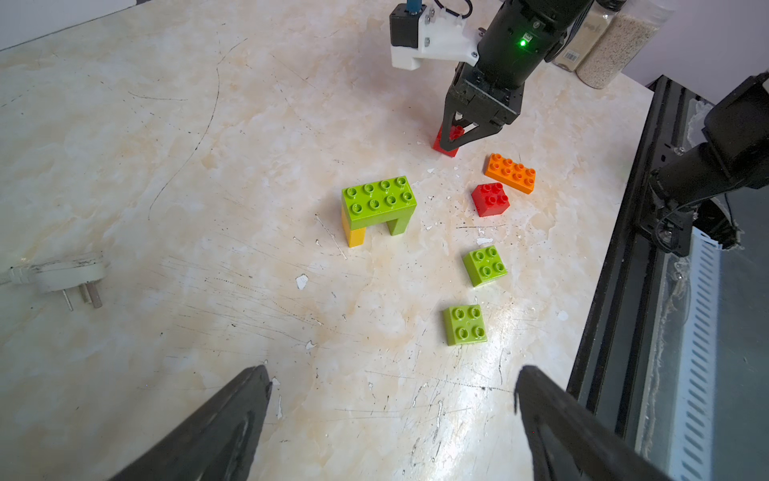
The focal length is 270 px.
**Question:** Jaw opening for the green brick seen at (463,318) (centimetres)? A rough figure will do. Don't use digits.
**Answer:** Four centimetres

